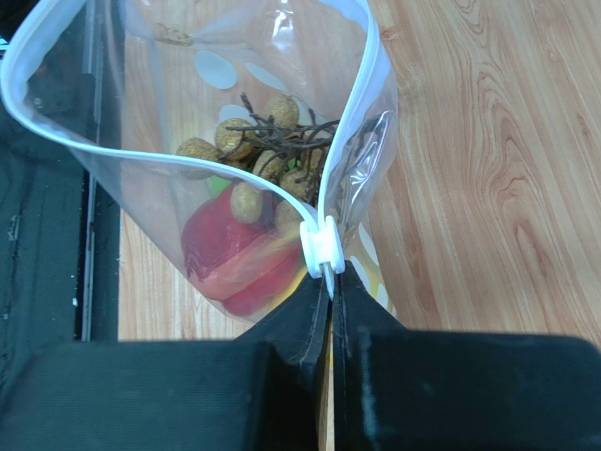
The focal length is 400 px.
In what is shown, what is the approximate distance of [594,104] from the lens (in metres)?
0.35

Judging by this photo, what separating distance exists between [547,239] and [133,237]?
0.37 m

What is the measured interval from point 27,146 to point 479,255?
46.5 cm

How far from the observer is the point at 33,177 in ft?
1.41

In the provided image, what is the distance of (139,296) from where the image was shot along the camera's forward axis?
0.37 m

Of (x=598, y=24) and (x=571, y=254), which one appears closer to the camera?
(x=571, y=254)

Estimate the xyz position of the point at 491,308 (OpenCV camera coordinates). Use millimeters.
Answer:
(154, 67, 314)

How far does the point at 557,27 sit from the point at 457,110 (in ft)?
0.47

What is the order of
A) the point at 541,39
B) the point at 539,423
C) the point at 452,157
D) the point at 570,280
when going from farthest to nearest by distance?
the point at 541,39 > the point at 452,157 > the point at 570,280 > the point at 539,423

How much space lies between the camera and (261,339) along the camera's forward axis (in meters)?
0.08

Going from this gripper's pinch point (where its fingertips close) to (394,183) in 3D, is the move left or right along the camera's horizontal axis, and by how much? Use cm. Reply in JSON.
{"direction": "right", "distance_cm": 7.6}

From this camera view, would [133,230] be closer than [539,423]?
No

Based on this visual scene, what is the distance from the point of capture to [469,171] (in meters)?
0.35

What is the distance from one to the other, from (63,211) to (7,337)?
0.12 meters

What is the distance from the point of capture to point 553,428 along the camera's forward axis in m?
0.03

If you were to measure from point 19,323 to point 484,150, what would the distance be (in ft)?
1.47

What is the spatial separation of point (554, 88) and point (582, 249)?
16.0 centimetres

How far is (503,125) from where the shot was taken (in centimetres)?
36.3

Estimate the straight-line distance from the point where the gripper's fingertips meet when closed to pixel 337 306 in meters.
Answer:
0.05

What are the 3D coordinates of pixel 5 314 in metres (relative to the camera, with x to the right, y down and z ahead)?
(-0.265, 0.080, 0.381)

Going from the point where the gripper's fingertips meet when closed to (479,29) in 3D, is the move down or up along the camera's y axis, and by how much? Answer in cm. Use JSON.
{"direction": "up", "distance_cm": 21.9}

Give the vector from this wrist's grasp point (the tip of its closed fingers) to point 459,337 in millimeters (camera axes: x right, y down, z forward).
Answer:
(3, -7, -116)

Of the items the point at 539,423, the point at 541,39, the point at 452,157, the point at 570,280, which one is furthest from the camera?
the point at 541,39

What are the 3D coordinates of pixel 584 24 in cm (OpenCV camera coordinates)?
(28.8, -20.4, 38.3)

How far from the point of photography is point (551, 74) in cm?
37.2

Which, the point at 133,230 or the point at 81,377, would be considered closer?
the point at 81,377

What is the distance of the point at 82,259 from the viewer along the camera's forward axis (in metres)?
0.40
